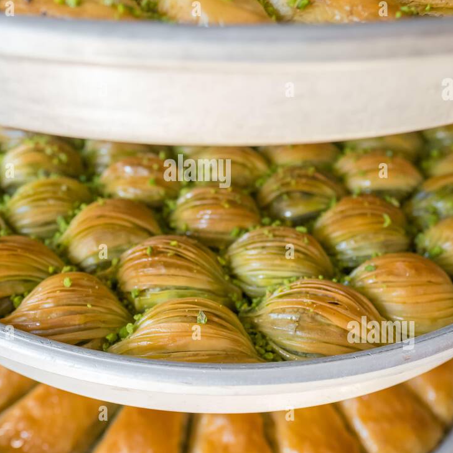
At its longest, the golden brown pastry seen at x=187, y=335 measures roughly 0.07 m.
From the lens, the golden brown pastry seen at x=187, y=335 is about 0.42 m away.
